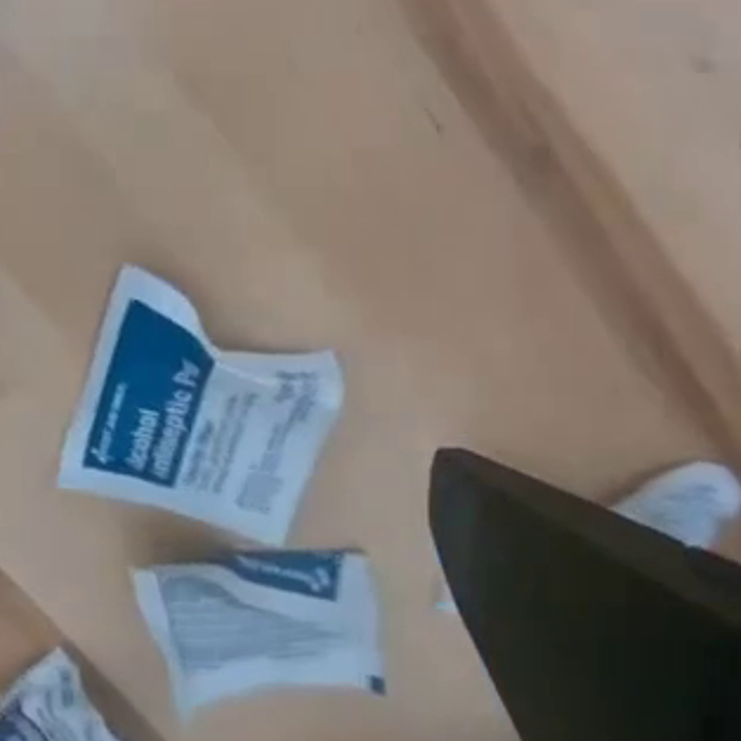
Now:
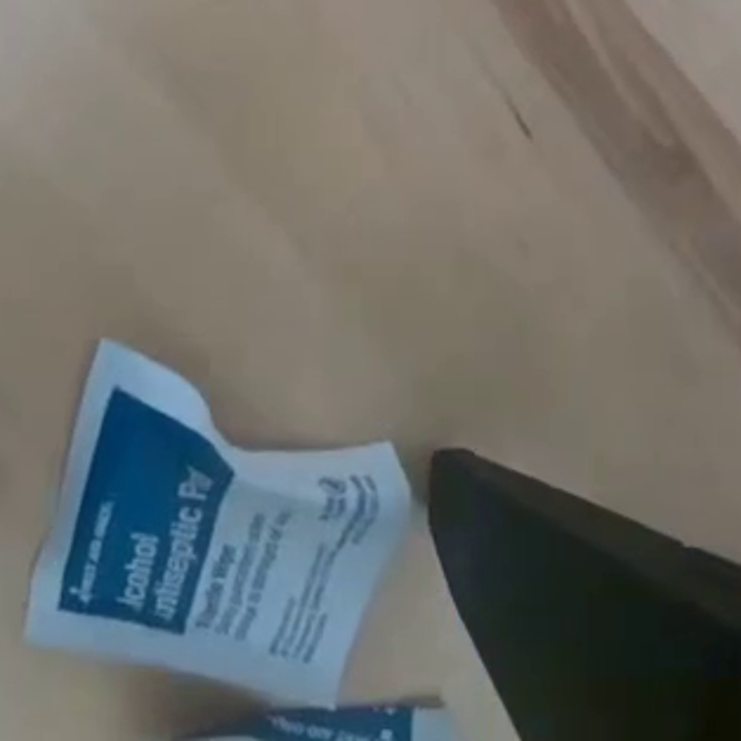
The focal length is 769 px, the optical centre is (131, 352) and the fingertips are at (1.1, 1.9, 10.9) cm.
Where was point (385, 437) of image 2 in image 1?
[328, 346]
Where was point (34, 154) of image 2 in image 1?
[79, 124]
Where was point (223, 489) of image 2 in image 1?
[206, 376]
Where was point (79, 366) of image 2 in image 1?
[106, 278]
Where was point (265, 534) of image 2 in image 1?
[236, 412]
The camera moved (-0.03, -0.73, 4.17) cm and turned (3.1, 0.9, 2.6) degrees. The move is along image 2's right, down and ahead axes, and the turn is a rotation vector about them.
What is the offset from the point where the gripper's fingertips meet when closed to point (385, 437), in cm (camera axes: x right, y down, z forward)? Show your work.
Match in image 1: (328, 346)
Lens distortion: small
Corrected for the turn = (328, 346) rotated by (-3.1, -0.9, -2.6) degrees = (316, 379)
Disparity in x = 316 - 385 = -69 px
Pixels from centre = 316 - 131 = 185 px
Depth = (focal length * move right - pixels from centre * move ahead) / disparity = (769 * (-0.03) - 185 * 4.17) / (-69) = (-23.07 - 771.45) / (-69) = -794.52 / (-69) = 11.5 cm
Right of the camera = (x - centre x) * depth / focal length = (385 - 131) * 11.5 / 769 = 3.8 cm
Down from the camera = (y - centre y) * depth / focal length = (437 - 352) * 11.5 / 769 = 1.3 cm
From the fingertips = (right, down, depth) - fingertips = (3.8, 1.3, 11.5) - (1.1, 1.9, 10.9) = (2.7, -0.6, 0.6) cm
Between the fingers? maybe
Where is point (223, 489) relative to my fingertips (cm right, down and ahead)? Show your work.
Match in image 1: (206, 376)
Lens distortion: small
Corrected for the turn = (206, 376) rotated by (-3.1, -0.9, -2.6) degrees = (196, 415)
Disparity in y = 415 - 489 = -74 px
Pixels from centre = 415 - 352 = 63 px
Depth = (focal length * move down - pixels from centre * move ahead) / disparity = (769 * (-0.73) - 63 * 4.17) / (-74) = (-561.37 - 262.71) / (-74) = -824.08 / (-74) = 11.1 cm
Right of the camera = (x - centre x) * depth / focal length = (223 - 131) * 11.1 / 769 = 1.3 cm
Down from the camera = (y - centre y) * depth / focal length = (489 - 352) * 11.1 / 769 = 2.0 cm
From the fingertips = (right, down, depth) - fingertips = (1.3, 2.0, 11.1) - (1.1, 1.9, 10.9) = (0.2, 0.1, 0.2) cm
Between the fingers? yes
